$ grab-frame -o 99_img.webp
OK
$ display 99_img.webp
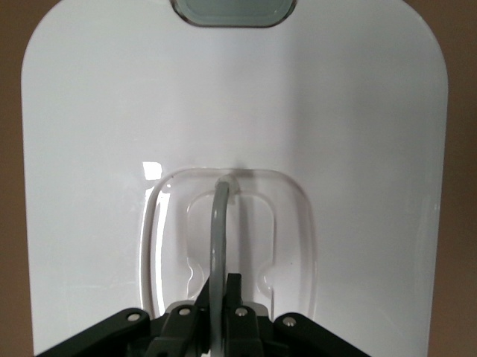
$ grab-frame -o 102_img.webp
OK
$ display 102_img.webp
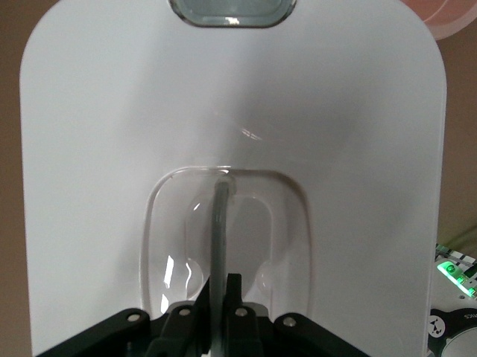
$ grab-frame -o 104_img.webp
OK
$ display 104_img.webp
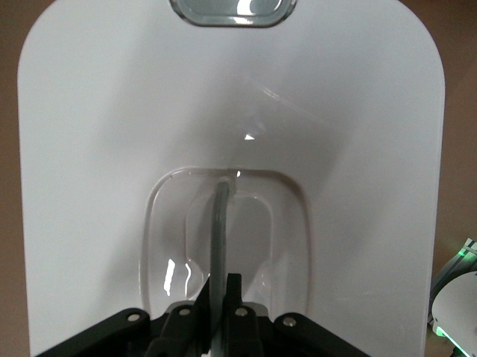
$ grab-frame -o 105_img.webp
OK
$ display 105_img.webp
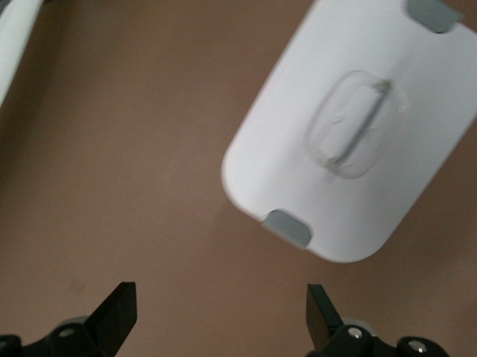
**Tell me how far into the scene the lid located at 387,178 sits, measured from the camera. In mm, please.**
358 mm

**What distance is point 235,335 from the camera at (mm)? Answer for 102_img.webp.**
97 mm

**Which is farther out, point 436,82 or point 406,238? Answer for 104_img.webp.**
point 406,238

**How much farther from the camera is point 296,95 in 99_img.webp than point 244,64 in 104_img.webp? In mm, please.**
29 mm

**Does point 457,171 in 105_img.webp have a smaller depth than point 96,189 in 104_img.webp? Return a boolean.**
false

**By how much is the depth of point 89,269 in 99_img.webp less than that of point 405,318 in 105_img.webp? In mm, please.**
280 mm

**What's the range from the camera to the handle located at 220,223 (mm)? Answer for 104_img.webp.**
162 mm

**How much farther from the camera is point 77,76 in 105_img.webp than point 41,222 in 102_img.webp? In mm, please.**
336 mm

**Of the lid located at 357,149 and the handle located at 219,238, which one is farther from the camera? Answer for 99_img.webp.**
the lid

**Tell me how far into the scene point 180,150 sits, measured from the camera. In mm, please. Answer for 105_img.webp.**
511 mm

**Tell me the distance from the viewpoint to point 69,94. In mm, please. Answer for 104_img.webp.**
183 mm

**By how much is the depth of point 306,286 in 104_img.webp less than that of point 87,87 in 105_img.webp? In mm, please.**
283 mm

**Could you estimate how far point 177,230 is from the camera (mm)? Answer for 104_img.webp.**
213 mm

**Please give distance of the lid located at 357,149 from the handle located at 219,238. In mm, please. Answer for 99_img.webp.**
134 mm

